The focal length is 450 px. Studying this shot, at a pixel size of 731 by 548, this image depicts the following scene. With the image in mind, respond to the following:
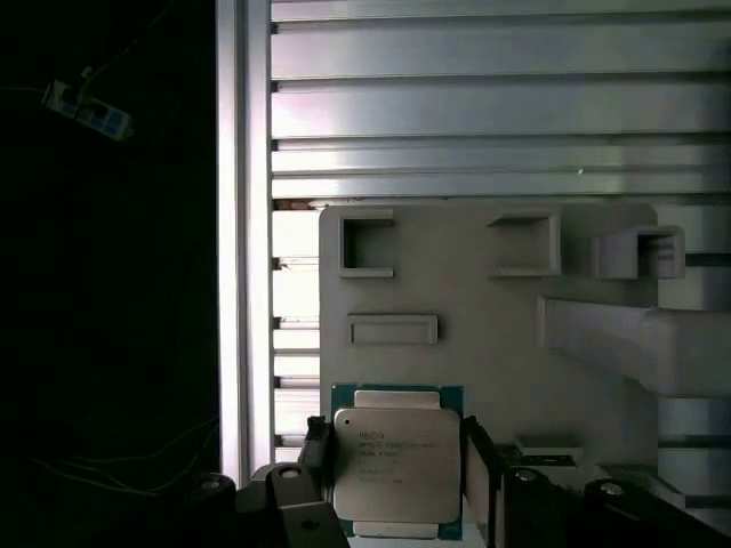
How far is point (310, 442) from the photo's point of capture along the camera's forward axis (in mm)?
140

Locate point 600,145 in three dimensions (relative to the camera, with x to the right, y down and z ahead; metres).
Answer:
(0.156, -0.090, 0.295)

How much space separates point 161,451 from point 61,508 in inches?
12.59

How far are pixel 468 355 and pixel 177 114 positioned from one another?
107.6 cm

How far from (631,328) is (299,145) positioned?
0.23m

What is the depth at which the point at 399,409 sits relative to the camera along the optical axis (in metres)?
0.15

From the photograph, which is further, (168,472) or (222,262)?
(168,472)

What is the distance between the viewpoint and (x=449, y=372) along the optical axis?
292mm

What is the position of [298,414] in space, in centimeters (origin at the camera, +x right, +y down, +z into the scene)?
(-4.3, 8.9, 30.4)

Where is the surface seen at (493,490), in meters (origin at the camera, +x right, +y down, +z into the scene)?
(0.034, 0.054, 0.117)

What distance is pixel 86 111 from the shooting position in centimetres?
111.7

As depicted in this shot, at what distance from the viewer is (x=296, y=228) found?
0.996ft

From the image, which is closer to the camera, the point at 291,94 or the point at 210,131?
the point at 291,94

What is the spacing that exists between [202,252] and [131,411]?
44.6cm

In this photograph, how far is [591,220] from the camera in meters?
0.29

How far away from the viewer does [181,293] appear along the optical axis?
1.12 m

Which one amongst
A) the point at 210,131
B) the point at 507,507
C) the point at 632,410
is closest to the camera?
the point at 507,507

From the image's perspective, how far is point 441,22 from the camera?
0.30m

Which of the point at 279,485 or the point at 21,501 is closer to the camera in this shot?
the point at 279,485

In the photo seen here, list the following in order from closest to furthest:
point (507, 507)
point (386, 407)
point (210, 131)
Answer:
point (507, 507) < point (386, 407) < point (210, 131)

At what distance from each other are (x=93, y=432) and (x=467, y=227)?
1220mm

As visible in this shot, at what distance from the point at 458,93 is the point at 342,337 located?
17.8cm

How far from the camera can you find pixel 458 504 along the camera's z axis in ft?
0.49
